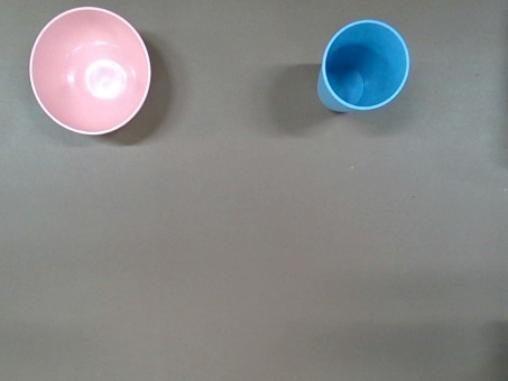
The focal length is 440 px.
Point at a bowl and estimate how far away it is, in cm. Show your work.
Location: (89, 55)
Opposite edges: (89, 7), (89, 133)
Span in the image = 133 - 7 = 126 px
Actual span ≈ 13.5 cm
Depth = focal length * actual span / span in the image = 440 * 13.5 / 126 = 47.1 cm
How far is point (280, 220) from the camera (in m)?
0.542
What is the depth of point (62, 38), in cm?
48.6
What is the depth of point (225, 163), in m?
0.535
